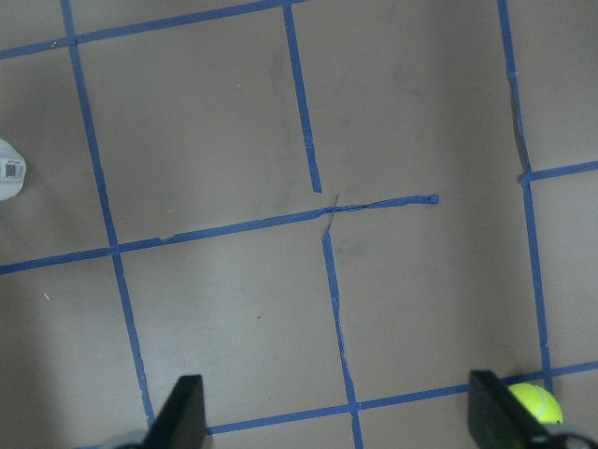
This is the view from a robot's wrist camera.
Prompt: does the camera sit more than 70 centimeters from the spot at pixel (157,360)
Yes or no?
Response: No

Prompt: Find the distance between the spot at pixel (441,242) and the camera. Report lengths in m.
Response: Around 0.506 meters

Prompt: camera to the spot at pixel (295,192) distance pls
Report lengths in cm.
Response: Around 49.9 centimeters

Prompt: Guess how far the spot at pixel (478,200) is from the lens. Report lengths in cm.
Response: Around 50.1 centimeters

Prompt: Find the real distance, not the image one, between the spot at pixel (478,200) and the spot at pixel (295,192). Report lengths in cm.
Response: Around 21.2 centimeters

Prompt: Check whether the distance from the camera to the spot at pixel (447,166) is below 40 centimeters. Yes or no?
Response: No

